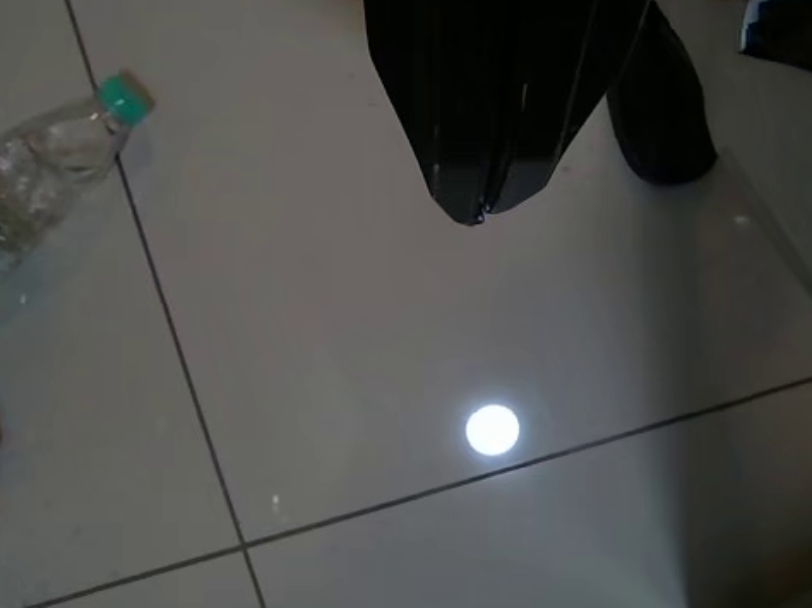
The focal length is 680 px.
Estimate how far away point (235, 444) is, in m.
0.461
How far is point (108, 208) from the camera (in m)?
0.437
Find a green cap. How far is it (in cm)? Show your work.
Position in the image: (124, 96)
Opposite edges: (105, 79), (144, 117)
Span in the image = √((144 − 105)² + (117 − 79)²) = 54 px
Real span ≈ 3.2 cm
Distance from the camera = focal length × real span / span in the image = 680 × 3.2 / 54 = 40.3 cm
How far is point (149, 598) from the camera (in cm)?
46.3
